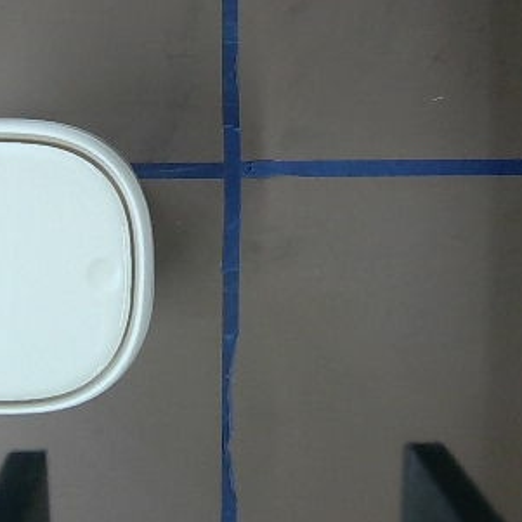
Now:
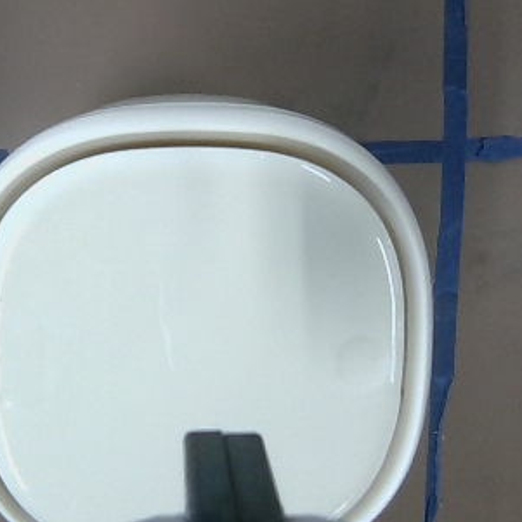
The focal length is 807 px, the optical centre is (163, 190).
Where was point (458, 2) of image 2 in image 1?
[231, 67]
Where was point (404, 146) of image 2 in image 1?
[197, 166]
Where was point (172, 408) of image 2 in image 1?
out of view
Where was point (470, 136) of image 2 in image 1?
[243, 159]
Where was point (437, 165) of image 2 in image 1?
[220, 180]
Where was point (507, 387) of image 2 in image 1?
[276, 342]
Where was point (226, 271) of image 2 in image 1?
[20, 218]
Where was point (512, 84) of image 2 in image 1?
[270, 123]
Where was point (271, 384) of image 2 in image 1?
[48, 289]
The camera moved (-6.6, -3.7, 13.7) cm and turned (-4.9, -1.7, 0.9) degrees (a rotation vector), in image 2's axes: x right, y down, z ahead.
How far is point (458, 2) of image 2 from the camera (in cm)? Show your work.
In image 1: (231, 67)
Lens distortion: small
Corrected for the turn = (231, 67) rotated by (4.9, 1.7, -0.9) degrees = (254, -6)
Parallax in x = 254 - 458 = -204 px
Pixels from centre = 254 - 163 = 91 px
Depth = (focal length * move right - pixels from centre * move ahead) / parallax = (807 * (-6.6) - 91 * 13.7) / (-204) = (-5326.2 - 1246.7) / (-204) = -6572.9 / (-204) = 32.2 cm
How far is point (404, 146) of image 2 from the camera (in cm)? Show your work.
In image 1: (197, 166)
Lens distortion: small
Corrected for the turn = (197, 166) rotated by (4.9, 1.7, -0.9) degrees = (220, 96)
Parallax in x = 220 - 404 = -184 px
Pixels from centre = 220 - 163 = 57 px
Depth = (focal length * move right - pixels from centre * move ahead) / parallax = (807 * (-6.6) - 57 * 13.7) / (-184) = (-5326.2 - 780.9) / (-184) = -6107.1 / (-184) = 33.2 cm
